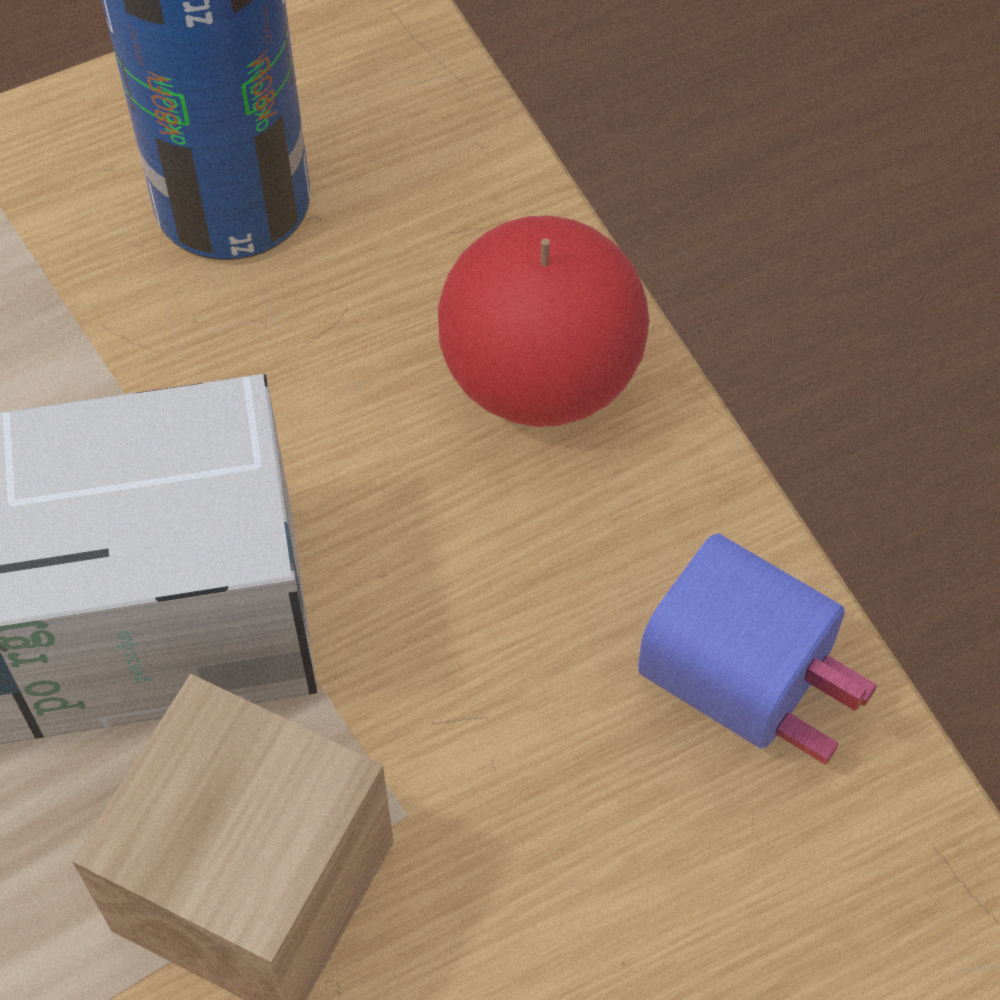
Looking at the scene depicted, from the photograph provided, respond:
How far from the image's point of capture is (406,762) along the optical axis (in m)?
0.56

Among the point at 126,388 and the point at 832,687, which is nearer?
the point at 832,687

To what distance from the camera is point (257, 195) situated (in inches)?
24.57

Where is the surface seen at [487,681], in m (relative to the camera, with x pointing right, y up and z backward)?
(-0.004, -0.053, -0.576)

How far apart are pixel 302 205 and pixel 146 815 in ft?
0.78

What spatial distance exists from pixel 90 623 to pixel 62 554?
0.065 feet

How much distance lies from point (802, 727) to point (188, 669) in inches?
6.85

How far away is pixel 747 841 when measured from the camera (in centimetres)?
55.2

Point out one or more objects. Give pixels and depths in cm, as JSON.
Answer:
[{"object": "cube", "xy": [238, 845], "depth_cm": 49.1}]

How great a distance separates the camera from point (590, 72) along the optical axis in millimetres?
1837

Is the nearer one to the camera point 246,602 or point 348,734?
point 246,602

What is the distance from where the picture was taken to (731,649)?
53.9cm

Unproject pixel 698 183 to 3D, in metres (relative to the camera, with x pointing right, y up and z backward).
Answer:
(0.180, 0.286, -1.771)

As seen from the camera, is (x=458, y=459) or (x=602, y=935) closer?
(x=602, y=935)

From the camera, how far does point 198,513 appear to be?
0.52 m

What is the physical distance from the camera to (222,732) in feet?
1.66

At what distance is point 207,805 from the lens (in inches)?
19.52

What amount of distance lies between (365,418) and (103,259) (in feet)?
0.36
